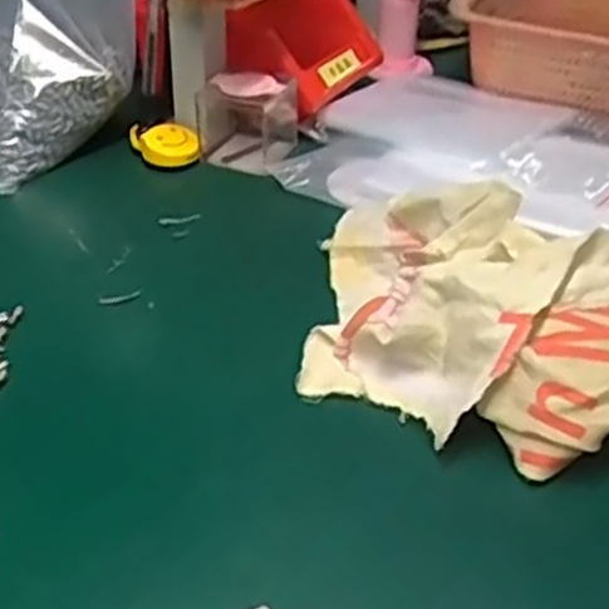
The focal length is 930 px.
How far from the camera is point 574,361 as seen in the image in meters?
0.42

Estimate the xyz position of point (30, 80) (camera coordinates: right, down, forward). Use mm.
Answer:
(-195, -159, 647)

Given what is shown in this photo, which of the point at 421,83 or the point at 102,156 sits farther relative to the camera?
the point at 421,83

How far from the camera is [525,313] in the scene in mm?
422

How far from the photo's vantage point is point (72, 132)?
0.66 metres

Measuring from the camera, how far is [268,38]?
676mm

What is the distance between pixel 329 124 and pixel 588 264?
0.30m

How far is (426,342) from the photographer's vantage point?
452mm

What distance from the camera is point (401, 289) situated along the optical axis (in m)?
0.47

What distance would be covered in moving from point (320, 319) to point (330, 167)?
7.13 inches

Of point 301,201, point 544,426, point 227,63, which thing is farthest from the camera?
point 227,63

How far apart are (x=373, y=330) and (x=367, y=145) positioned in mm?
259

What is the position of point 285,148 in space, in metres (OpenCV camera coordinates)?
(-0.014, -0.118, 0.697)

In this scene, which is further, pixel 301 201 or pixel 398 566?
pixel 301 201

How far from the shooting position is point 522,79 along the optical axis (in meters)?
0.75

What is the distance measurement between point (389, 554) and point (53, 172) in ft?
1.31

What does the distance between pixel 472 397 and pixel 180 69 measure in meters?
0.37

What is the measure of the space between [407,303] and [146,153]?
29.1 cm

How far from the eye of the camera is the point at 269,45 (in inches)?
26.65

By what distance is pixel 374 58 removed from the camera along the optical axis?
0.77 metres

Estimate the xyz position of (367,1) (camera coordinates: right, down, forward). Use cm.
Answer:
(6.0, -28.7, 87.1)

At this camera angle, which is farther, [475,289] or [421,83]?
[421,83]

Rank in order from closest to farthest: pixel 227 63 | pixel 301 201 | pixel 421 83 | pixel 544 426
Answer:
pixel 544 426, pixel 301 201, pixel 227 63, pixel 421 83
